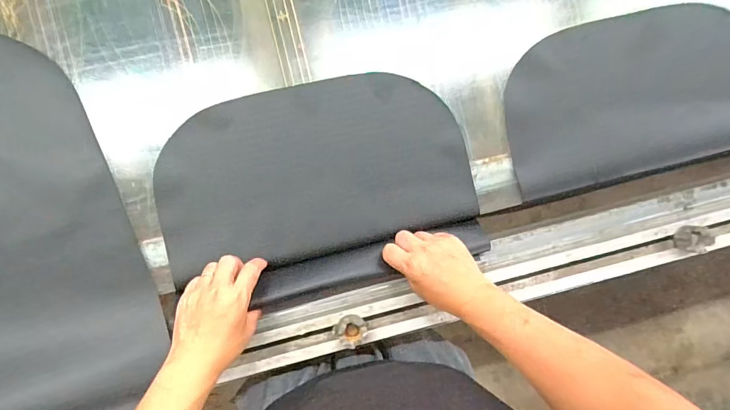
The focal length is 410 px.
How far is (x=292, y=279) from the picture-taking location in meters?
0.530

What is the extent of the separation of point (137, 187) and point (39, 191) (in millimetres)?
121

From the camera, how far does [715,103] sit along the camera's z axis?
0.627 metres

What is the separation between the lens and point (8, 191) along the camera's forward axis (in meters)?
0.497

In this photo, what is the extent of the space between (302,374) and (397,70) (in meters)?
0.438

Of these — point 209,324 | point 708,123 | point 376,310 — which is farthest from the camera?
point 708,123

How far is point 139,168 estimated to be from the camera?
513 millimetres

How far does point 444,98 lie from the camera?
571mm

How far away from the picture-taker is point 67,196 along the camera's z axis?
505mm

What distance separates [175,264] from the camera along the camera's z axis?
0.521m

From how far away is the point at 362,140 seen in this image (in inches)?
22.01

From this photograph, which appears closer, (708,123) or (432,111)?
(432,111)

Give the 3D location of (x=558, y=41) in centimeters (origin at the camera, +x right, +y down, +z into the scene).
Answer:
(27.8, -23.7, 59.9)

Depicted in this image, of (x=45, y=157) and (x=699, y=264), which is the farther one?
(x=699, y=264)

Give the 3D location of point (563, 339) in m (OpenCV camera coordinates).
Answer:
(0.189, 0.128, 0.392)

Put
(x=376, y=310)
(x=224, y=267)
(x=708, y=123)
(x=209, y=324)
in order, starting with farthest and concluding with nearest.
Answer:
(x=708, y=123) > (x=376, y=310) > (x=224, y=267) > (x=209, y=324)

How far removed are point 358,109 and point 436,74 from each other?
0.390 feet

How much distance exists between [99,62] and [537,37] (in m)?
0.595

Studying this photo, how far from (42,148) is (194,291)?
27.8 cm

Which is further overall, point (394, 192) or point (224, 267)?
point (394, 192)

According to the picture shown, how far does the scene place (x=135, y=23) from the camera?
520 millimetres

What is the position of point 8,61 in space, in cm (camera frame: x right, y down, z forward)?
(-45.1, -18.2, 49.7)

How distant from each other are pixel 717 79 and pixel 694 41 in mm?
67
